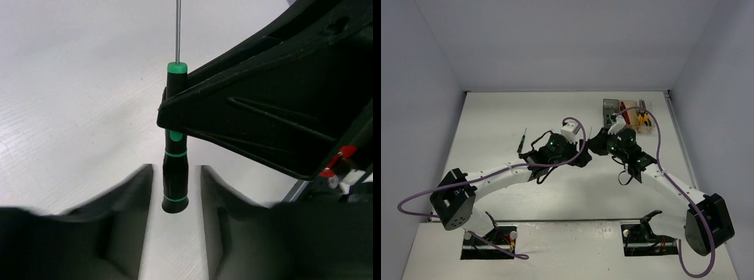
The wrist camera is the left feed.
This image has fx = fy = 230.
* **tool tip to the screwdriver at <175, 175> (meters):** 0.017
